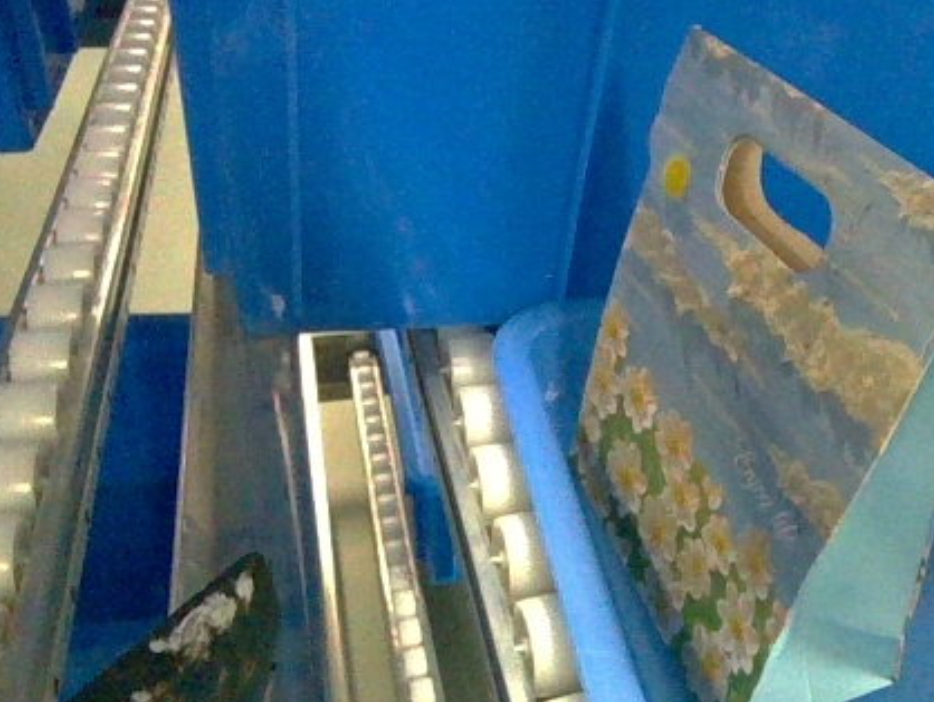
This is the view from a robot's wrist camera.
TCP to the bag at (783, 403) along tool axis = 10.4 centimetres
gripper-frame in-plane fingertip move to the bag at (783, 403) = 3.8 centimetres to the right, 4.2 centimetres down
